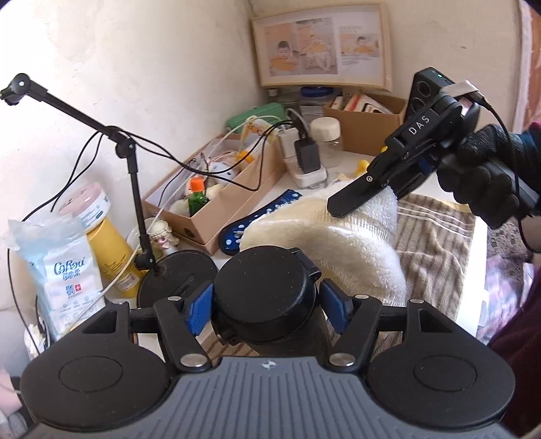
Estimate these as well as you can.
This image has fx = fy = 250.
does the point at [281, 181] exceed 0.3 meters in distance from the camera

yes

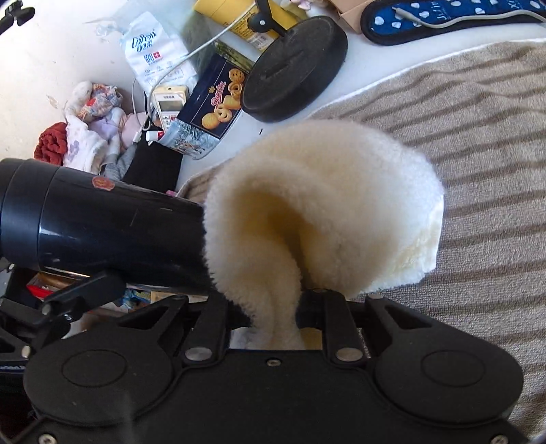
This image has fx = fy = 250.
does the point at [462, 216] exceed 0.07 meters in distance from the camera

yes

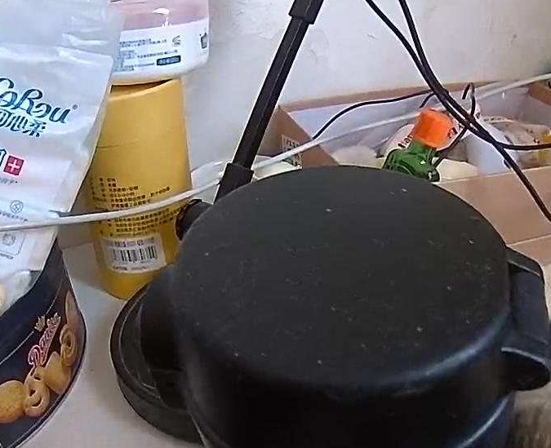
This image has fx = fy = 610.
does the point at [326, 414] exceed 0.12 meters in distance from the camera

no

